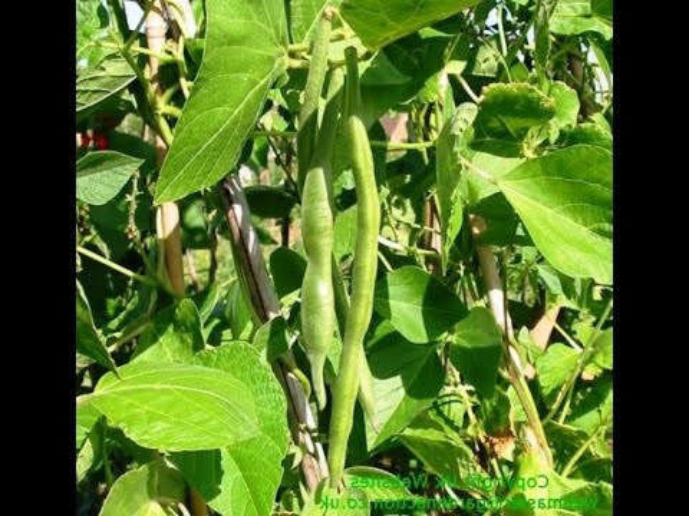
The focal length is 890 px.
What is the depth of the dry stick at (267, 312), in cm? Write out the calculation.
Opposite edges: (225, 180), (320, 482)
True span ≈ 30.8 cm
Span in pixels = √((320 − 225)² + (482 − 180)²) = 317 px
Depth = focal length × true span / span in pixels = 890 × 30.8 / 317 = 86.5 cm
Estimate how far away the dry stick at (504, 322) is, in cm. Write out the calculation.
Opposite edges: (479, 216), (540, 463)
True span ≈ 28.3 cm
Span in pixels = √((540 − 479)² + (463 − 216)²) = 254 px
Depth = focal length × true span / span in pixels = 890 × 28.3 / 254 = 99.2 cm
